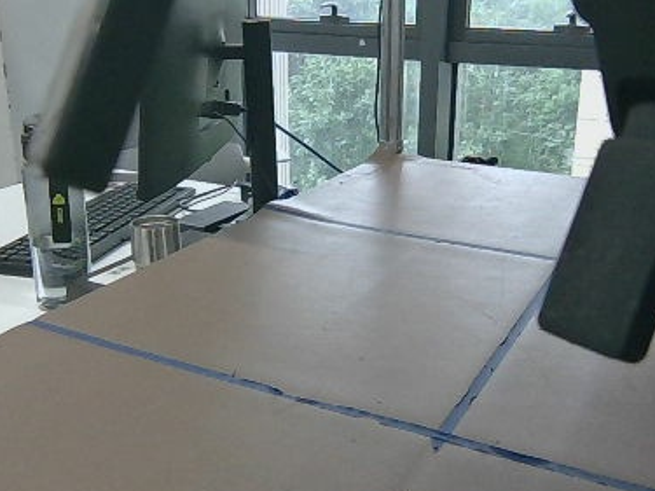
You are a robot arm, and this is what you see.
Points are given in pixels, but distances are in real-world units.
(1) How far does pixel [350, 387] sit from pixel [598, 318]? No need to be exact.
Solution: Looks like 42 cm.
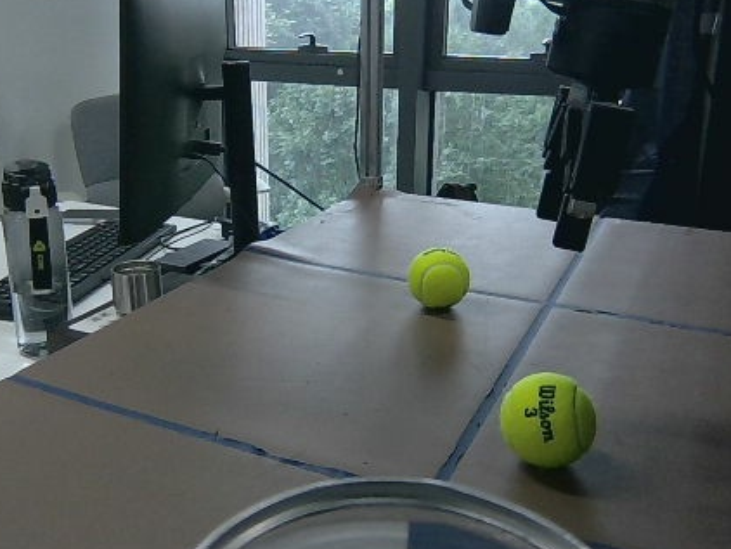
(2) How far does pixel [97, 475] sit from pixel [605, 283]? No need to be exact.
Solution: Looks like 64 cm.
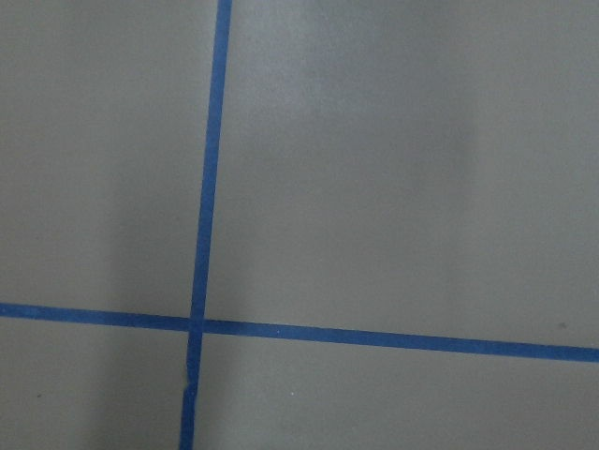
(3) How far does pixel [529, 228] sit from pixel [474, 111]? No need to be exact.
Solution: Looks like 9 cm.
